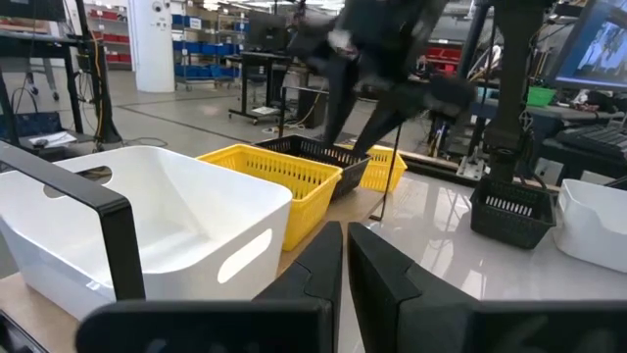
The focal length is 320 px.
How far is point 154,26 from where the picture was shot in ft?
11.526

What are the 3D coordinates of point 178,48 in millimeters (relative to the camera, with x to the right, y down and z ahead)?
(-1681, -1602, 3852)

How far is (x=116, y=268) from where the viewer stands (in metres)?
0.165

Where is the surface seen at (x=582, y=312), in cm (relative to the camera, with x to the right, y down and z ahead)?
(2.9, 1.5, 3.5)

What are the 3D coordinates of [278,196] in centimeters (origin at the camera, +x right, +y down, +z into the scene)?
(-3.4, 1.5, 28.6)

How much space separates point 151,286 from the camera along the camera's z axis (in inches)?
7.40

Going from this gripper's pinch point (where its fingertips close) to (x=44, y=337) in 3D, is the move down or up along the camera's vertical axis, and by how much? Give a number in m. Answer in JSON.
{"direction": "down", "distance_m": 0.102}

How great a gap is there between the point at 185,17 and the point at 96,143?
2.172m

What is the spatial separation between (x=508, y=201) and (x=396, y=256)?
58.2 centimetres

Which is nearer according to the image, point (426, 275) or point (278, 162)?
point (426, 275)

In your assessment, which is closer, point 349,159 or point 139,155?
point 139,155

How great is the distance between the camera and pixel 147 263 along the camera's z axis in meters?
0.329

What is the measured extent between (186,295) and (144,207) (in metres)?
0.200

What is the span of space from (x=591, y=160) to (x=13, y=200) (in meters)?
1.042

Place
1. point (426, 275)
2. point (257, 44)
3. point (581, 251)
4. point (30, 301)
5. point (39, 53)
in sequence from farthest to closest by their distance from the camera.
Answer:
1. point (257, 44)
2. point (39, 53)
3. point (581, 251)
4. point (30, 301)
5. point (426, 275)

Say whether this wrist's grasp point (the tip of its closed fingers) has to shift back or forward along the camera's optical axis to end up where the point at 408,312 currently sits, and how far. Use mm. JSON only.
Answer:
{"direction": "back", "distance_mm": 55}

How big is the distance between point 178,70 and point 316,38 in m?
4.216

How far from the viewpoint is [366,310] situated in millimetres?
79

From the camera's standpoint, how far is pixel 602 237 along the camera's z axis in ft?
1.444

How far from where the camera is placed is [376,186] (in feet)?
2.005

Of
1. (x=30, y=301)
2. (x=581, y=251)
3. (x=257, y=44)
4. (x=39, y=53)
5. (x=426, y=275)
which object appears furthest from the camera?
(x=257, y=44)

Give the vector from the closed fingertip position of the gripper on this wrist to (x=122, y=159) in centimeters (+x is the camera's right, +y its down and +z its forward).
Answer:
(-21.7, -4.1, 22.7)

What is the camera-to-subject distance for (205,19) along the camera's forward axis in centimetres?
378.8

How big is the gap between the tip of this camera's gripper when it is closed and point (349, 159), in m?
0.485

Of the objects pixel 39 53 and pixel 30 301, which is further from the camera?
pixel 39 53

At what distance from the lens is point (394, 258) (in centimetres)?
7.6
